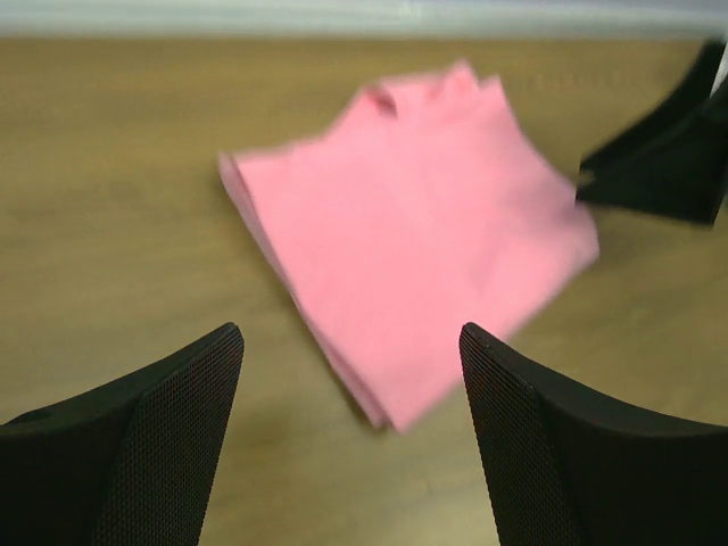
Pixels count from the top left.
Are the camera and pixel (289, 300) separated by more than 6 inches? Yes or no? Yes
Depth-wise, which is further back, pixel (312, 431) or pixel (380, 200)? Reply in plain English. It would be pixel (380, 200).
How far does the camera sit from pixel (129, 133)? Reply in plain English. Around 11.6 inches.
How far is pixel (183, 229) from me, looking through this camera? Reply in plain English. Depth: 11.2 inches.
depth of pixel (246, 192)
Reply in plain English. Around 11.8 inches.
Report the depth value at pixel (410, 222). Reply in plain English. The camera is 13.3 inches from pixel (410, 222).
